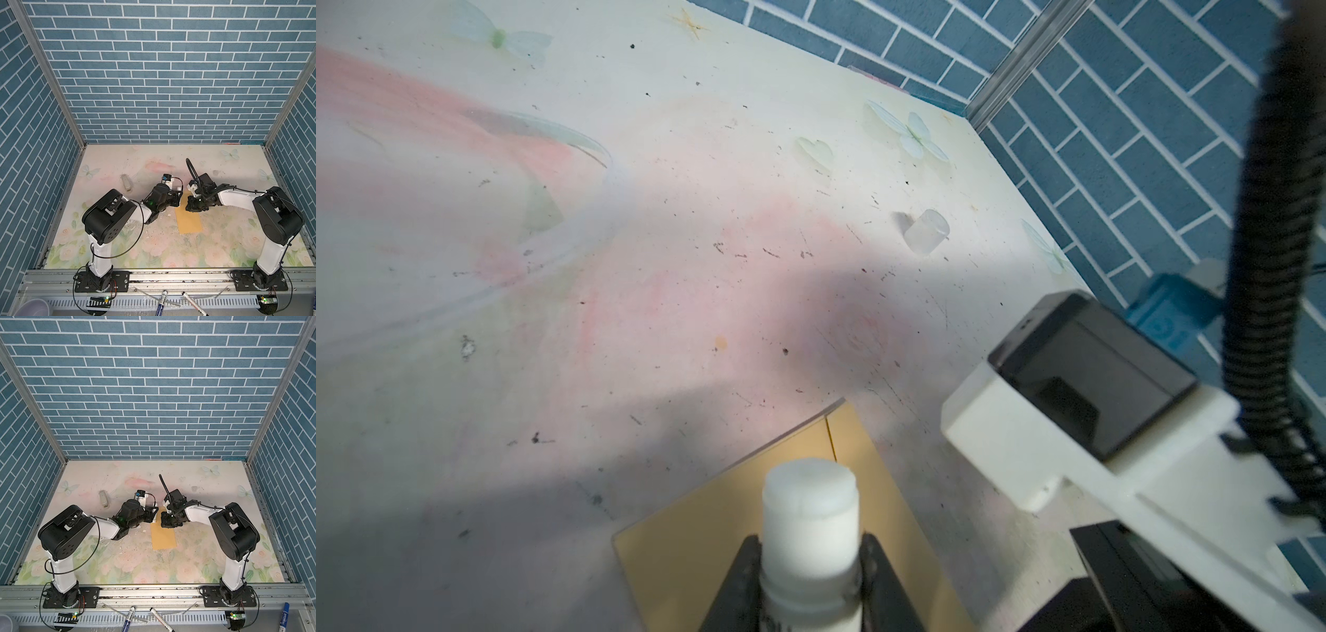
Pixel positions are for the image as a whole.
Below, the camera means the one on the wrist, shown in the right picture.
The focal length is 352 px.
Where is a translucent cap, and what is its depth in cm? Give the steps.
Position in the image: (924, 232)
Endpoints: (910, 249), (943, 216)
Apparent span = √((943 − 910)² + (249 − 216)²) = 47 px
Actual span ≈ 3.6 cm
Depth = focal length × actual span / apparent span = 352 × 3.6 / 47 = 27.0 cm
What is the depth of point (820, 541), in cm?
7.4
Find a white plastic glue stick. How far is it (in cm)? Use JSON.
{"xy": [811, 525], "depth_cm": 7.3}
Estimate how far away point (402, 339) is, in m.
0.109
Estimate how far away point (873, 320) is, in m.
0.223
